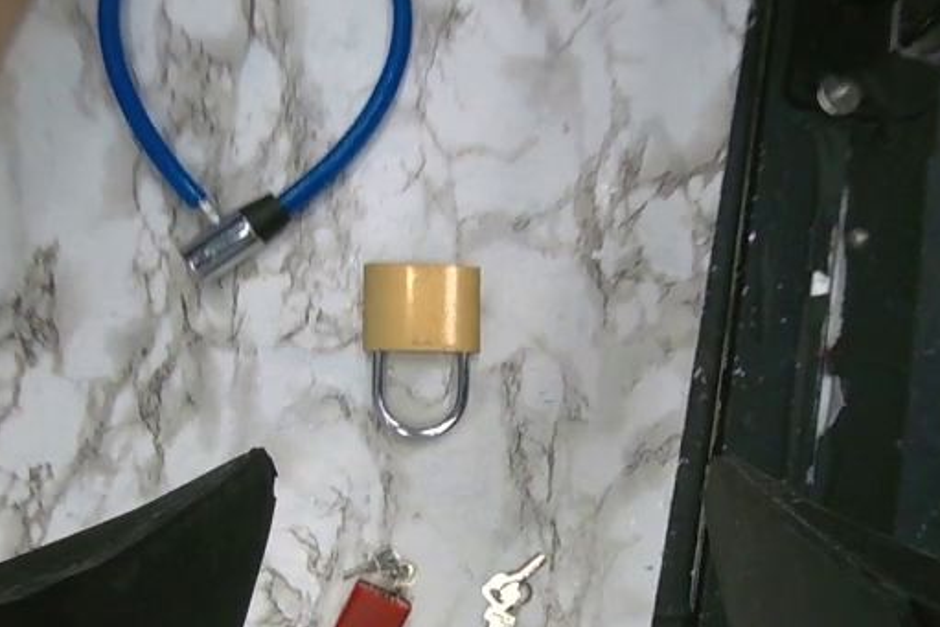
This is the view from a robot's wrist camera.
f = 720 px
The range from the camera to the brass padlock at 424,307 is 406 mm.
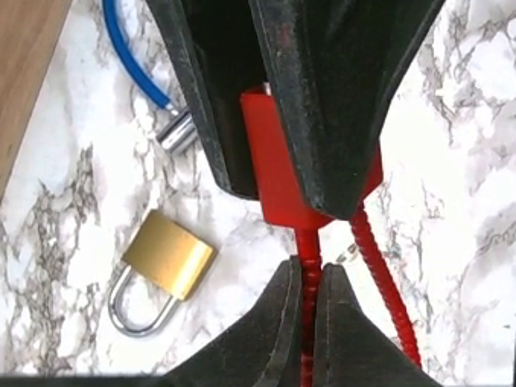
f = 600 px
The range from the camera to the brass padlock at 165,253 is 488 mm.
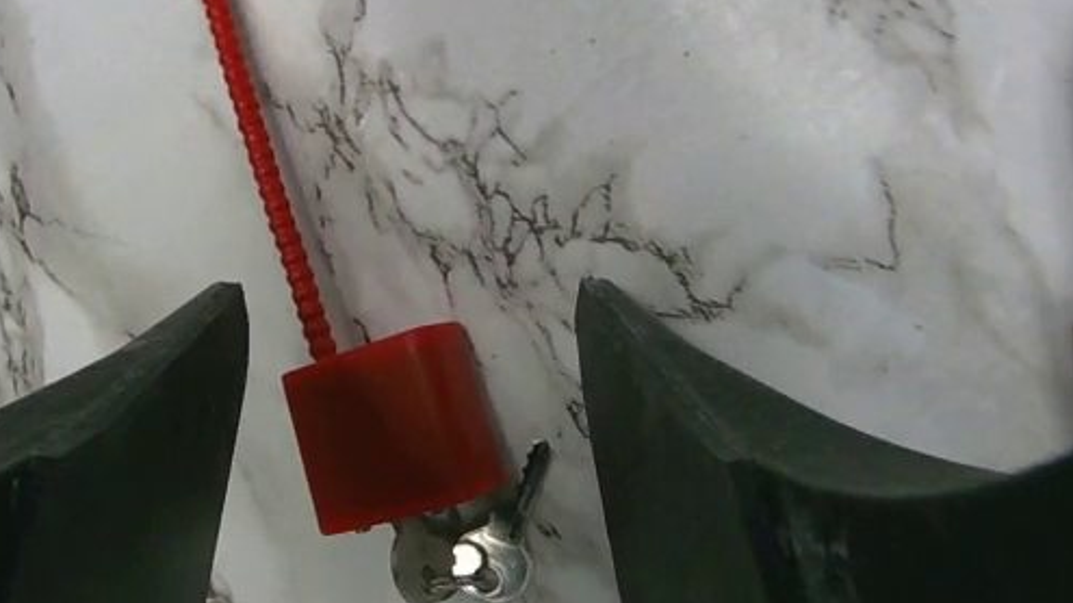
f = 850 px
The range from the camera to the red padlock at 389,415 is 148 mm.
